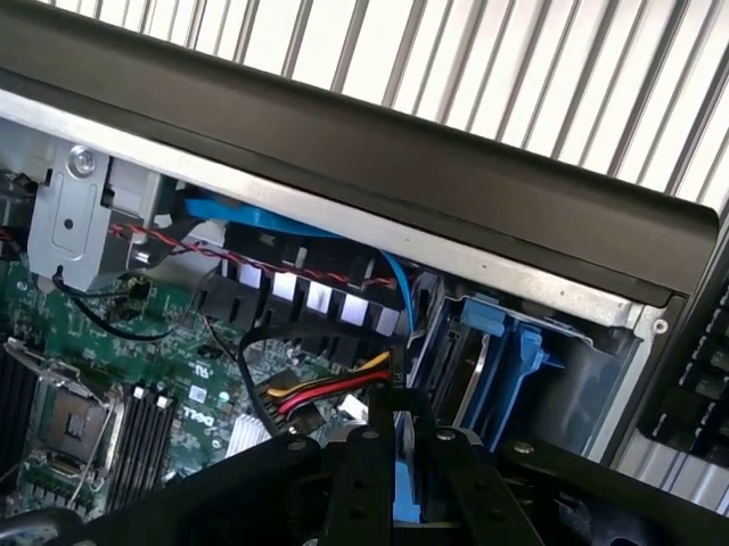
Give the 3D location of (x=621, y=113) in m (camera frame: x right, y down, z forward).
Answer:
(0.174, -0.112, 0.300)

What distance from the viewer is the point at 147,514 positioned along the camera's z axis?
7.5 cm

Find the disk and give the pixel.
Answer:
(401, 484)

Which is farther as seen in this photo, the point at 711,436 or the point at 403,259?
the point at 711,436

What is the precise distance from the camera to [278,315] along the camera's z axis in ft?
0.84

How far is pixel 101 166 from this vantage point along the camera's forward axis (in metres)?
0.25

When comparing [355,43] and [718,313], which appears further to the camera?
[355,43]

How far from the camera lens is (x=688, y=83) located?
292 mm

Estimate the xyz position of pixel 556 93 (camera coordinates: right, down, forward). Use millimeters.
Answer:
(132, -127, 306)

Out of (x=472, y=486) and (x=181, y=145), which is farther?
(x=181, y=145)

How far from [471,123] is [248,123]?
20.1 centimetres

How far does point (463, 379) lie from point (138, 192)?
20.2cm

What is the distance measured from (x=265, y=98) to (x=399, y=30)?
201 millimetres

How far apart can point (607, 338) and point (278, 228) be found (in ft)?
0.43

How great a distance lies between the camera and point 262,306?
0.26 meters

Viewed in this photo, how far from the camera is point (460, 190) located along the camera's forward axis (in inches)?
6.06

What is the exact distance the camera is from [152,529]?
7.1cm

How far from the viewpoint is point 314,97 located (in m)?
0.16
